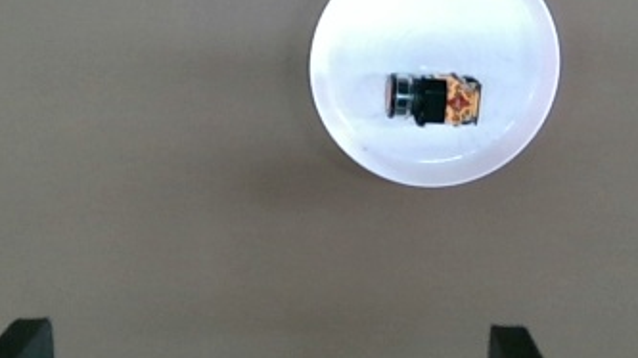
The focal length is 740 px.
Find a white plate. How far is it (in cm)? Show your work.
Position in the image: (430, 8)
Opposite edges: (311, 65), (558, 65)
Size in pixels = 558 - 311 = 247 px
Actual size ≈ 18.4 cm
Distance = focal length * actual size / size in pixels = 740 * 18.4 / 247 = 55.1 cm
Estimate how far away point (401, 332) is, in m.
0.612
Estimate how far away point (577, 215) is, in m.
0.591
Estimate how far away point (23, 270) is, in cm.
60.5
